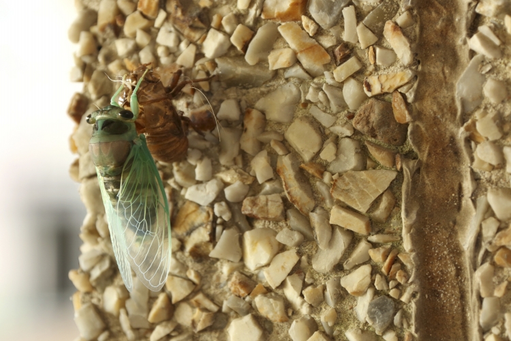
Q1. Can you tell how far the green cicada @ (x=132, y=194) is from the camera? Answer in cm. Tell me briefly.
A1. The depth is 17.8 centimeters.

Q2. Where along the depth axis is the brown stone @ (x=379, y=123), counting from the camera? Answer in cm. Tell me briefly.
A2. Approximately 16.5 centimeters.

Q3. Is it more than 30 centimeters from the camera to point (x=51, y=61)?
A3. No.

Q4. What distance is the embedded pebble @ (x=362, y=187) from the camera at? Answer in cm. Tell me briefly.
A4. The camera is 16.7 centimeters from the embedded pebble @ (x=362, y=187).

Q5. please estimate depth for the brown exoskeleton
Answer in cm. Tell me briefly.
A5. Estimated at 17.7 centimeters.

